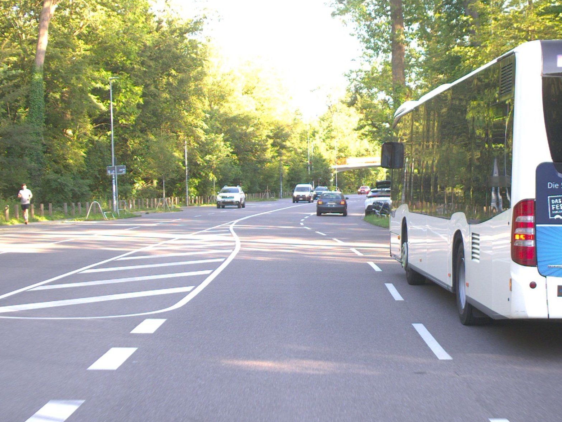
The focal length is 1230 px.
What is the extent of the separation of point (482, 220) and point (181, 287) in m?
8.04

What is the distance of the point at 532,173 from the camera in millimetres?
10496

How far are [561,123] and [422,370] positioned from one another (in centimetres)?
258

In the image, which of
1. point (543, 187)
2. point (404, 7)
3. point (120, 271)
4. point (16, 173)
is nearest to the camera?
point (543, 187)

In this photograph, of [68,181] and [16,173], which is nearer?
[16,173]

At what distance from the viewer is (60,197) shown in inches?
3028

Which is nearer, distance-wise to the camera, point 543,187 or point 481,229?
point 543,187

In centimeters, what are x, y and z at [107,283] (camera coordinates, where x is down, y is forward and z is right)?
(123, 2122, -297)

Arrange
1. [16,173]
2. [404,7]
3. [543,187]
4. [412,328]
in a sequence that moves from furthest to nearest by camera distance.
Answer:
[16,173] > [404,7] > [412,328] > [543,187]

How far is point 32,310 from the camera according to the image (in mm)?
16314

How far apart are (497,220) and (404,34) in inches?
1589

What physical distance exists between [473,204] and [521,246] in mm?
2983

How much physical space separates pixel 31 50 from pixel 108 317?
6469 cm

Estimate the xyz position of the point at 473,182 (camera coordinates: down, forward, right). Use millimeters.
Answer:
(-316, 13909, 2178)

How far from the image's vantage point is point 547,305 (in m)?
10.0

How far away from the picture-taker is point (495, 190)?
1261cm

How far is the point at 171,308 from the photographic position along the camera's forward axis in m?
16.7

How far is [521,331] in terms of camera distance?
10.8 meters

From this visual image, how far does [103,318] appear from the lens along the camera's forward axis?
1540cm

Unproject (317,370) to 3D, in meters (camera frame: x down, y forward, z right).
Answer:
(1.42, 11.06, 0.32)

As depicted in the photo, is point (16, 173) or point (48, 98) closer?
point (16, 173)

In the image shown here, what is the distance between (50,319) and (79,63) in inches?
2560

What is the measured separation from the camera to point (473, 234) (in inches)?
546
